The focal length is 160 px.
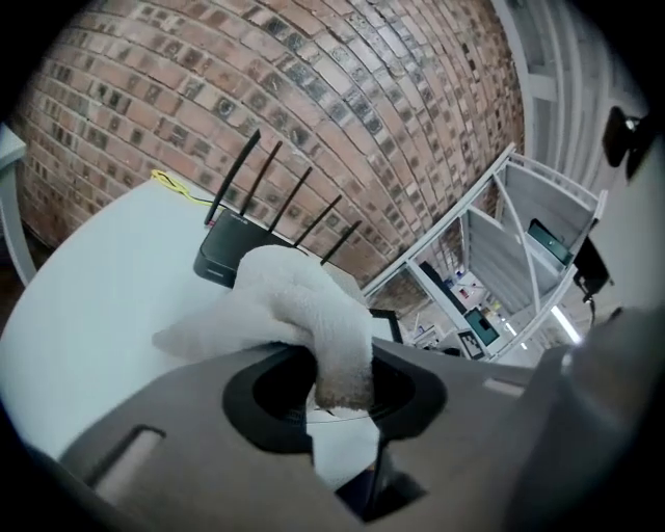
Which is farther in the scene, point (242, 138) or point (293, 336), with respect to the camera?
point (242, 138)

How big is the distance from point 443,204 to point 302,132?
705 mm

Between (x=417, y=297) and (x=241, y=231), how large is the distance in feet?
4.695

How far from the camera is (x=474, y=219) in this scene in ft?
2.143

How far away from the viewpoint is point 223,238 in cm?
23.8

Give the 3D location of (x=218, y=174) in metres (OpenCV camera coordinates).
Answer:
(-0.302, -0.235, 0.336)

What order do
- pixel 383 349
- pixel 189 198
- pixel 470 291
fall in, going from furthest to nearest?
pixel 470 291
pixel 189 198
pixel 383 349

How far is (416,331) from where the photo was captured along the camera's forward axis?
1303 mm

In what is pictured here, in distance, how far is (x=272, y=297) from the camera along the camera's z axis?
87mm

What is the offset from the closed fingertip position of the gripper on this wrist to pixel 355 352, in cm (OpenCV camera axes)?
(0.5, -0.5, -3.5)

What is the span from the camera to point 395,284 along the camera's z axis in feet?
3.234

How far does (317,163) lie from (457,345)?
0.519 metres

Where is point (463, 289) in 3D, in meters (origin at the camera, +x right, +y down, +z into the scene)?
(1.156, 0.245, 1.121)

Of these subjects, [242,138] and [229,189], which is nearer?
[242,138]

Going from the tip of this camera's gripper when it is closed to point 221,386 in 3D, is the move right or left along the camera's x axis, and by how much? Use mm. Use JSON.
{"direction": "left", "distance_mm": 52}

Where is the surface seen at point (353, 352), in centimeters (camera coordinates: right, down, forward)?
(1.2, 4.8, 7.5)

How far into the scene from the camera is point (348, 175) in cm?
45.6

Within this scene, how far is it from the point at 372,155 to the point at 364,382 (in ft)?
1.808

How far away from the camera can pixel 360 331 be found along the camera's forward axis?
0.079 m

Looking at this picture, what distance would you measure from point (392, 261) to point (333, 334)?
803 mm

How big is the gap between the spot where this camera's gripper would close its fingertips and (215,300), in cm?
20.0

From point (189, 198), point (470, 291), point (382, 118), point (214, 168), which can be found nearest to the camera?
point (189, 198)

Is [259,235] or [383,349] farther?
[259,235]

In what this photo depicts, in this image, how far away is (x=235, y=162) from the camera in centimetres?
21.6

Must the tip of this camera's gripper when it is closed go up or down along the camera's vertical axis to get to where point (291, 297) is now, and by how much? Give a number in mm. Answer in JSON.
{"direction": "up", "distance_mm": 33}

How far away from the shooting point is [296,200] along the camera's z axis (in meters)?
0.460

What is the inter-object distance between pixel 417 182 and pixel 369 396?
2.265 ft
